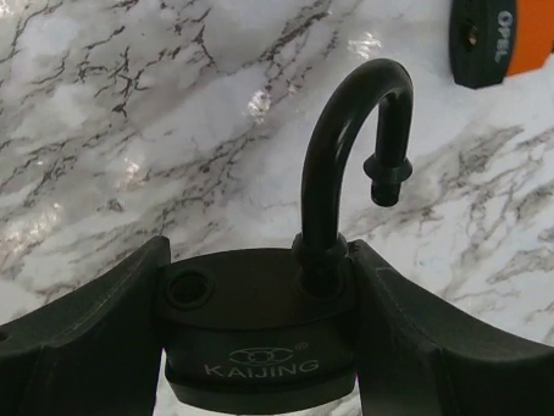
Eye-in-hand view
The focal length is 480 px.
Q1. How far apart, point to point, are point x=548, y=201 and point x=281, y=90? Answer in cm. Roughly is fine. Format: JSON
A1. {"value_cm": 18}

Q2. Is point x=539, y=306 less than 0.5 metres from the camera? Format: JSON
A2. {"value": true}

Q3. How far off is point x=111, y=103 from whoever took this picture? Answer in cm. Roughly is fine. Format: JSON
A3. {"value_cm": 19}

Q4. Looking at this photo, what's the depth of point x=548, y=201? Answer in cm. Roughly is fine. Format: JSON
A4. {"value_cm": 28}

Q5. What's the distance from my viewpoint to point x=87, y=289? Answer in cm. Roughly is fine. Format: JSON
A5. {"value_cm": 10}

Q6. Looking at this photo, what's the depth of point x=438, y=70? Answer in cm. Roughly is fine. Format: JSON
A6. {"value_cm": 22}

